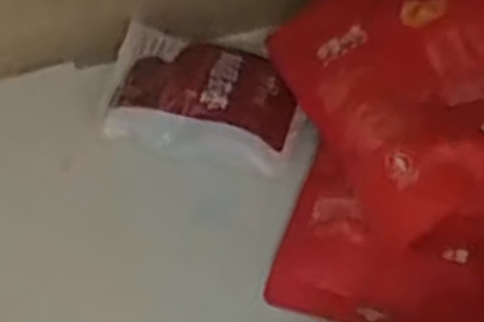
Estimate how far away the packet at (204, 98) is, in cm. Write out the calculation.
Edges: (111, 72), (305, 120)
Physical span: about 14.4 cm
Apparent span = sqrt((305 - 111)^2 + (120 - 72)^2) = 200 px
Focal length: about 930 px
Depth = focal length * physical span / apparent span = 930 * 14.4 / 200 = 67.0 cm
